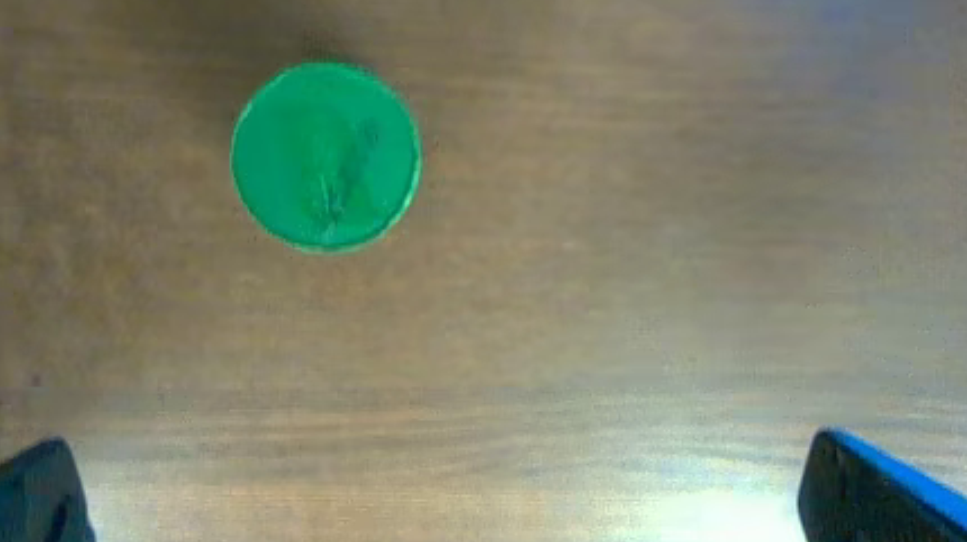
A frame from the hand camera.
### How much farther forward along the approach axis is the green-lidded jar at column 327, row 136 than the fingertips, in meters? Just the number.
0.171

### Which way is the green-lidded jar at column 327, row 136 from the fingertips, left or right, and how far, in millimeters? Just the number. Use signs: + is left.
42

